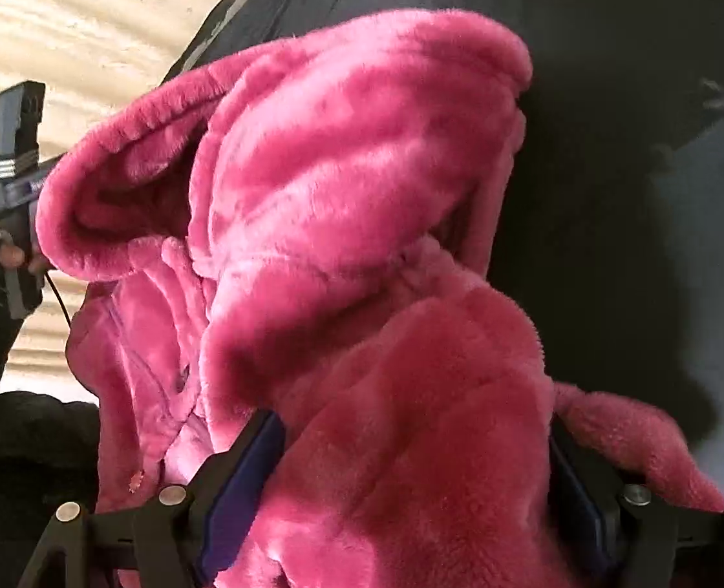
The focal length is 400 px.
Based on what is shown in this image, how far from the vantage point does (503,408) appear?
78 millimetres

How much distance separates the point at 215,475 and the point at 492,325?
2.92 inches

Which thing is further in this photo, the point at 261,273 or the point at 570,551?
the point at 261,273

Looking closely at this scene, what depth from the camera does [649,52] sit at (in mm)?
120

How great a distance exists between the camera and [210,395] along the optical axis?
0.112 metres

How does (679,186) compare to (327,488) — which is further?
(679,186)

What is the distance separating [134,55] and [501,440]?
1203 millimetres

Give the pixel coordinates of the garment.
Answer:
(367,241)

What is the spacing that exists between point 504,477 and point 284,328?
68 mm

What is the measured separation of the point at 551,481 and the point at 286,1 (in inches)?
17.82

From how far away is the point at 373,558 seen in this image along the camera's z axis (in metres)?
0.071

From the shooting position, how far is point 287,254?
0.105 m

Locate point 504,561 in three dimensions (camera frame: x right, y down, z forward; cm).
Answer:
(2.5, 5.0, 5.8)

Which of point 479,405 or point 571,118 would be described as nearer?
point 479,405

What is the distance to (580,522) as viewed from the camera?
0.062m

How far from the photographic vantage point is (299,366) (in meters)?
0.110

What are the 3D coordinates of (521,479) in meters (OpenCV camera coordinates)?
(0.032, 0.038, 0.070)

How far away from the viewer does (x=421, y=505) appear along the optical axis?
0.072 metres
